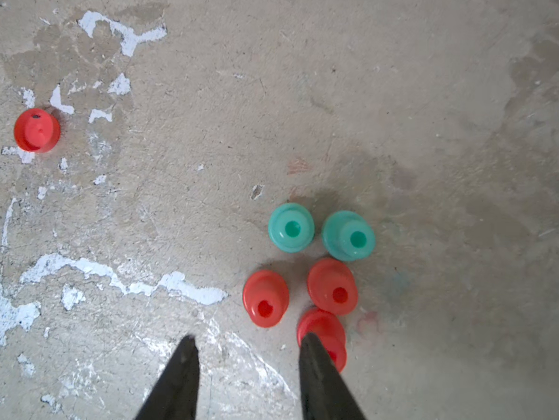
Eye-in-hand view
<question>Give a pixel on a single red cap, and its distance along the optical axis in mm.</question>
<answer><37, 130>, 209 mm</answer>
